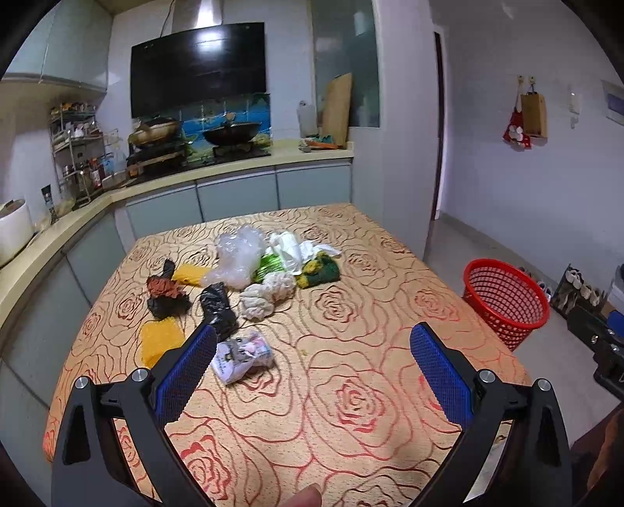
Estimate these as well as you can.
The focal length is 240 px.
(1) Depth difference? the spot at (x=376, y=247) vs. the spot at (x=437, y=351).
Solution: 38.5 centimeters.
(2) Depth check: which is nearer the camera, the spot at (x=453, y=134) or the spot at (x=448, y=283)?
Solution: The spot at (x=448, y=283).
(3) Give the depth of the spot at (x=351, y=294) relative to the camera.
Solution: 35.0 centimeters.
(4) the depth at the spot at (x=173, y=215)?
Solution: 93.6 centimeters.
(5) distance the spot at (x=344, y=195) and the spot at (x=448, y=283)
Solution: 88.8 centimeters.
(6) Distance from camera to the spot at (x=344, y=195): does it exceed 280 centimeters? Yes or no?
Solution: No.
